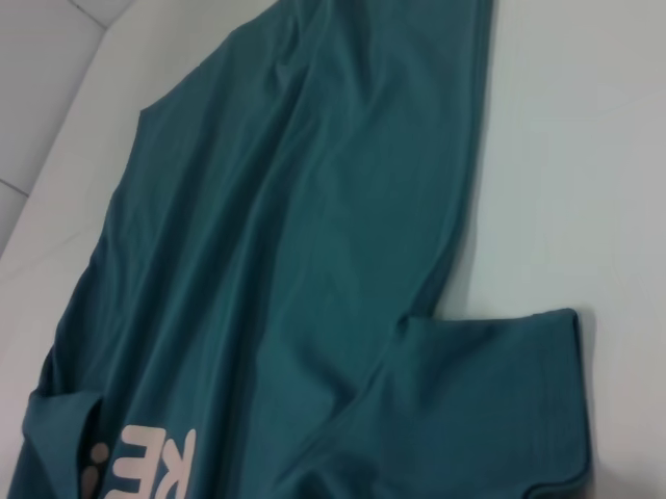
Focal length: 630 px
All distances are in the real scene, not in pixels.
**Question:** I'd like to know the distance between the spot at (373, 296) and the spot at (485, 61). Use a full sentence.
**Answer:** The distance from the spot at (373, 296) to the spot at (485, 61) is 164 mm.

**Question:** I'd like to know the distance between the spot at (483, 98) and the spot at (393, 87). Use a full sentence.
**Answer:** The distance from the spot at (483, 98) to the spot at (393, 87) is 87 mm.

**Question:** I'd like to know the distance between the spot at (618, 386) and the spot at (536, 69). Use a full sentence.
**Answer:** The distance from the spot at (618, 386) to the spot at (536, 69) is 191 mm.

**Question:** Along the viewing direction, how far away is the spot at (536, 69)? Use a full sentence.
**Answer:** The estimated depth of the spot at (536, 69) from the camera is 351 mm.

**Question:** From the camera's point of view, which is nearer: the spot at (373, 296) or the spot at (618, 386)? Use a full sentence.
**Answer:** Of the spot at (373, 296) and the spot at (618, 386), the lower depth value goes to the spot at (618, 386).

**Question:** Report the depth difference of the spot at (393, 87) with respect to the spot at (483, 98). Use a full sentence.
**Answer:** From the viewpoint, the spot at (393, 87) is farther than the spot at (483, 98) by approximately 69 mm.

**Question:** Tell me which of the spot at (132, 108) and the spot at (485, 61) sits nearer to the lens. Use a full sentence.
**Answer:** Between the spot at (485, 61) and the spot at (132, 108), the nearer to the camera turns out to be the spot at (485, 61).

